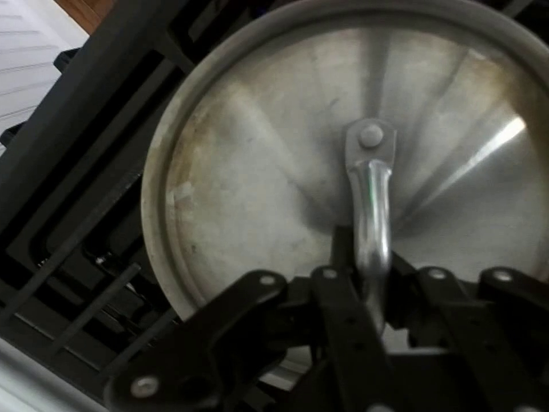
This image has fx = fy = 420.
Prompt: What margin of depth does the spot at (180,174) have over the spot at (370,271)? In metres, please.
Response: 0.053 metres

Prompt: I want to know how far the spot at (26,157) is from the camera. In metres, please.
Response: 0.315 metres

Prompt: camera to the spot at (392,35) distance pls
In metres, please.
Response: 0.171 metres

